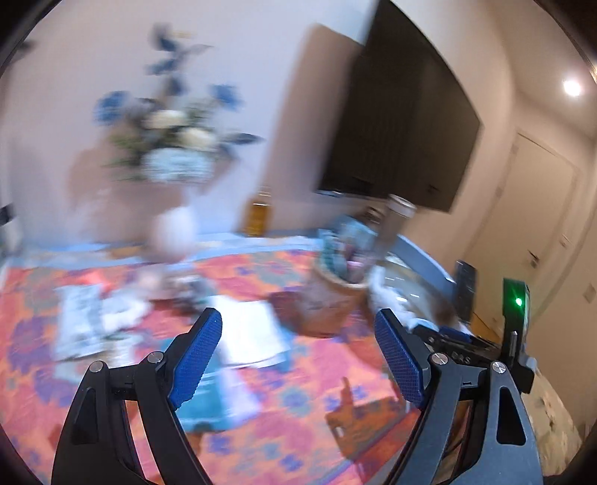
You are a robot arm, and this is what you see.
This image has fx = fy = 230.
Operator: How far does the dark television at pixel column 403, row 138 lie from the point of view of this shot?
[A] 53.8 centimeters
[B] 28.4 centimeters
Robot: A
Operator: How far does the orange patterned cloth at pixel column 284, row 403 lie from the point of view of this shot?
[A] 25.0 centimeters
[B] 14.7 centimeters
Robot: A
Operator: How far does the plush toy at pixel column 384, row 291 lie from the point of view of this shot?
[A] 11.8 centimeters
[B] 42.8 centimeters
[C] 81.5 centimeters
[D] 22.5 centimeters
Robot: B
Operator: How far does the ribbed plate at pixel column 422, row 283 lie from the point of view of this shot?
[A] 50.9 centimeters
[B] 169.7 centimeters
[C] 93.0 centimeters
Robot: A
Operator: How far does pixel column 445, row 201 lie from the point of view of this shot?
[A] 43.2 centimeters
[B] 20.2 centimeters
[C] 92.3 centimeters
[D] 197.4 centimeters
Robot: C
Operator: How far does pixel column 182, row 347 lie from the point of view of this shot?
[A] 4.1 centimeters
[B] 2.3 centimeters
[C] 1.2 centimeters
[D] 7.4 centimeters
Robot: D
